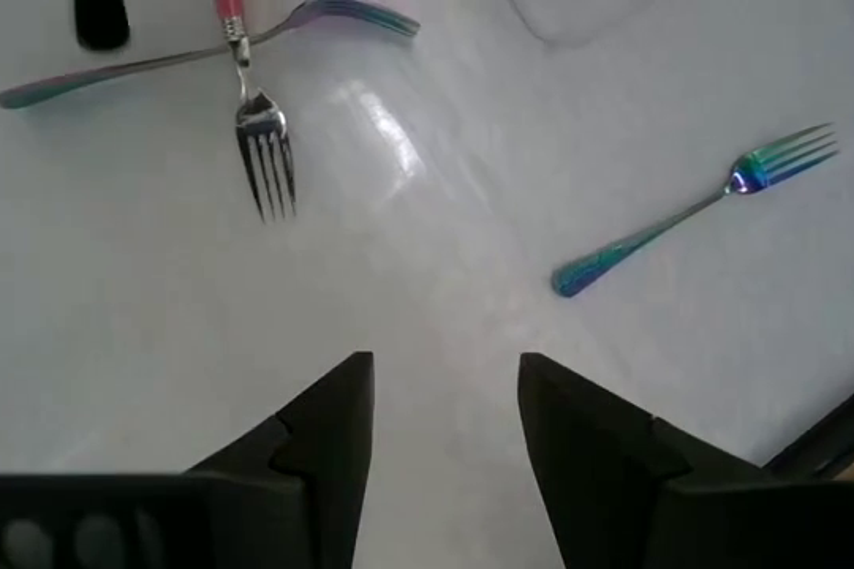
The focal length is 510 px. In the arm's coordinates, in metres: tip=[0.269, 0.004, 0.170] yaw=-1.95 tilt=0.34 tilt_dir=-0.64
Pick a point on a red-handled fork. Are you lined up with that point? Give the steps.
Red-handled fork: at (263, 158)
Where the gripper would land: (390, 309)
Gap right in the picture ≈ -0.068 m
Gap up in the picture ≈ 0.081 m
Picture right, in the arm's axes = (cos(yaw), sin(yaw)) = (cos(-1.95), sin(-1.95)) = (-0.370, -0.929)
Picture up, in the arm's axes = (-sin(yaw), cos(yaw)) = (0.929, -0.370)
Move = gap right × picture right + gap up × picture up = -0.068 × (-0.370, -0.929) + 0.081 × (0.929, -0.370) = (0.100, 0.033) m
Goal = tip + move = (0.269, 0.004) + (0.100, 0.033) = (0.369, 0.037) m
Length of the move = √(0.100² + 0.033²) = 0.105 m
Lined up (within 0.02 m)? 0.105 ≥ 0.02, so no
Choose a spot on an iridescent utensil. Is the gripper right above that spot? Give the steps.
Iridescent utensil: at (127, 71)
Where the gripper would land: (390, 309)
Gap right in the picture ≈ -0.135 m
Gap up in the picture ≈ 0.123 m
Picture right, in the arm's axes = (cos(yaw), sin(yaw)) = (cos(-1.95), sin(-1.95)) = (-0.370, -0.929)
Picture up, in the arm's axes = (-sin(yaw), cos(yaw)) = (0.929, -0.370)
Move = gap right × picture right + gap up × picture up = -0.135 × (-0.370, -0.929) + 0.123 × (0.929, -0.370) = (0.164, 0.080) m
Goal = tip + move = (0.269, 0.004) + (0.164, 0.080) = (0.433, 0.084) m
Length of the move = √(0.164² + 0.080²) = 0.182 m
Lined up (within 0.02 m)? 0.182 ≥ 0.02, so no
